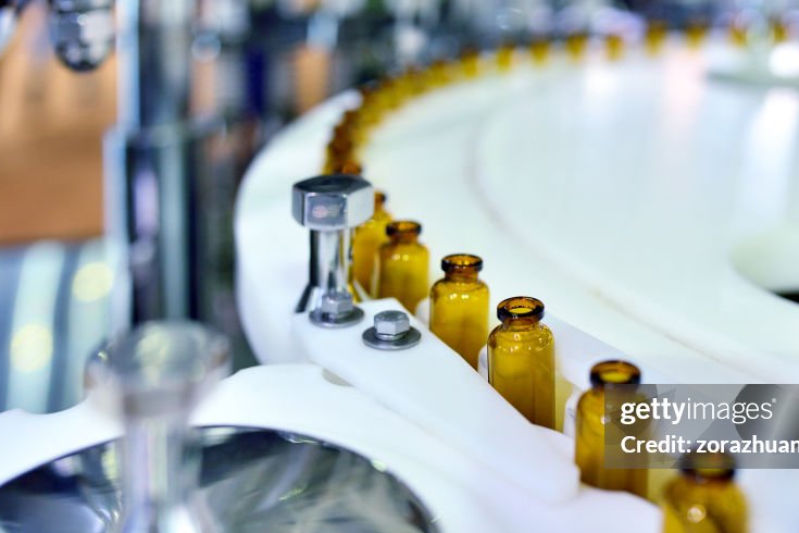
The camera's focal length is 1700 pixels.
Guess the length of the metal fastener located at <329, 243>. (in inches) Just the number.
2.0
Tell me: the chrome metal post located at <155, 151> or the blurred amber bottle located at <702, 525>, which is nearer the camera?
blurred amber bottle
